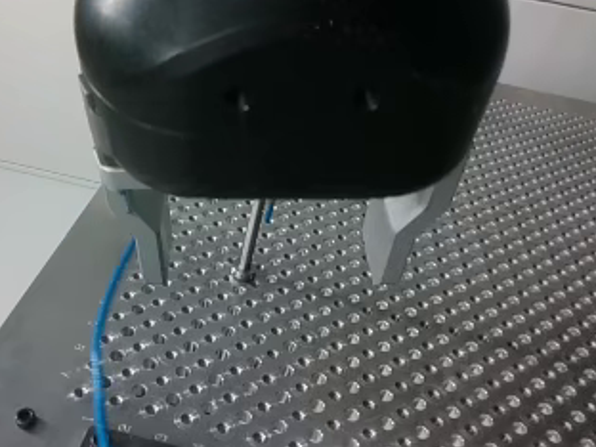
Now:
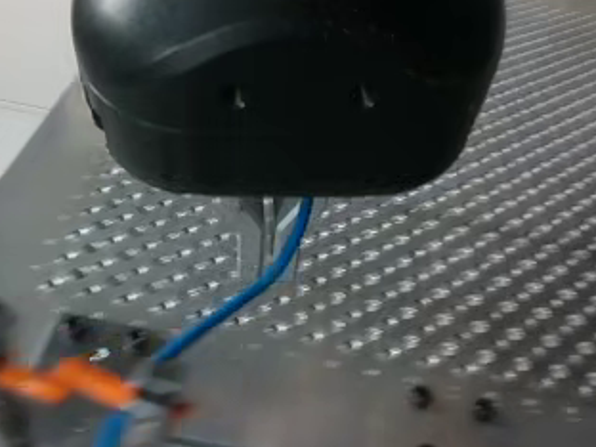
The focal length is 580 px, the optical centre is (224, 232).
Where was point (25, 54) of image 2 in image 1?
[51, 123]
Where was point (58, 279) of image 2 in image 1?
[86, 388]
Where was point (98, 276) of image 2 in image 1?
[123, 385]
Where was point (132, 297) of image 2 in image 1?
[156, 408]
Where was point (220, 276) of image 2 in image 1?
[241, 387]
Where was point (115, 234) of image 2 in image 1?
[141, 340]
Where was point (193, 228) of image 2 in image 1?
[216, 336]
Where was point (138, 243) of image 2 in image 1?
[162, 351]
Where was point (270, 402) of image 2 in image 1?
out of view
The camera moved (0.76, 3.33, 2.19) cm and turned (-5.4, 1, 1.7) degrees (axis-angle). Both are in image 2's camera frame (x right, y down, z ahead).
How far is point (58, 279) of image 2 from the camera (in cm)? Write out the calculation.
Same point in image 1: (86, 388)
Lens distortion: small
Corrected for the turn = (86, 388) rotated by (5.4, -1, -1.7) degrees = (82, 335)
Disparity in y = 335 - 279 = 56 px
Pixels from centre = 335 - 232 = 103 px
Depth = (focal length * move down - pixels from centre * move ahead) / disparity = (580 * 3.33 - 103 * 2.19) / 56 = (1931.4 - 225.57) / 56 = 1705.83 / 56 = 30.5 cm
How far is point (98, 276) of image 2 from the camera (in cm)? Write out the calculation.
Same point in image 1: (123, 385)
Lens distortion: small
Corrected for the turn = (123, 385) rotated by (5.4, -1, -1.7) degrees = (118, 331)
Disparity in y = 331 - 276 = 55 px
Pixels from centre = 331 - 232 = 99 px
Depth = (focal length * move down - pixels from centre * move ahead) / disparity = (580 * 3.33 - 99 * 2.19) / 55 = (1931.4 - 216.81) / 55 = 1714.59 / 55 = 31.2 cm
